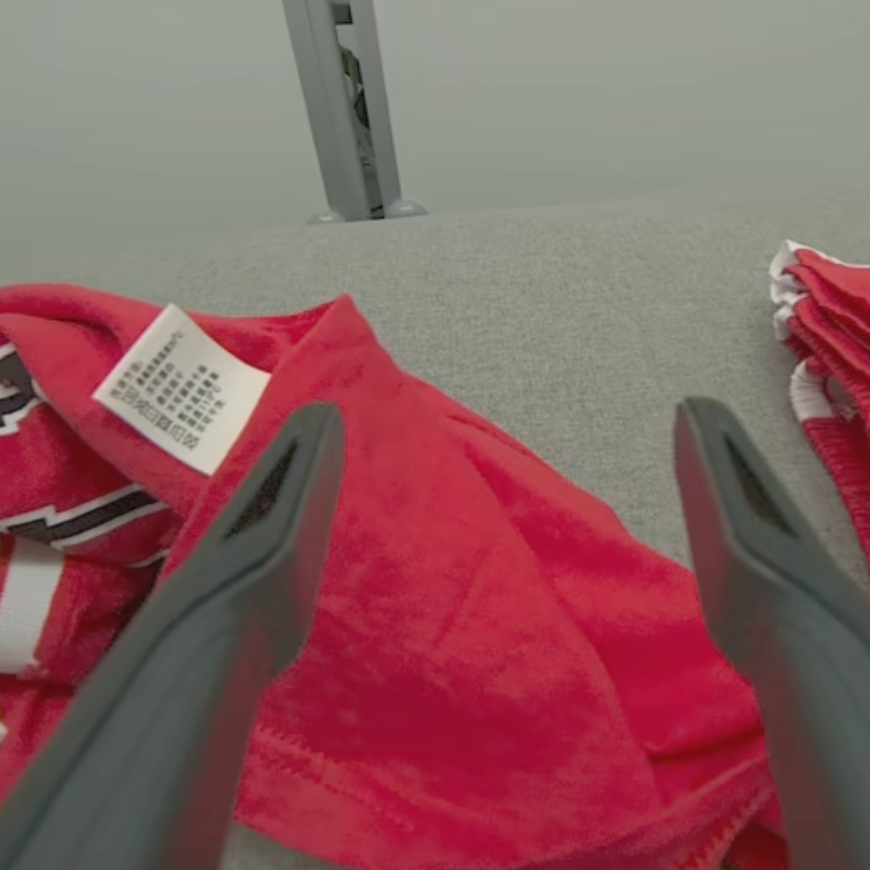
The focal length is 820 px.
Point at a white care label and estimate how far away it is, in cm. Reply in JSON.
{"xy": [182, 388], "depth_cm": 17.5}
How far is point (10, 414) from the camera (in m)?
0.182
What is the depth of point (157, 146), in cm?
70.9
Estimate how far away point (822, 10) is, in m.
0.666
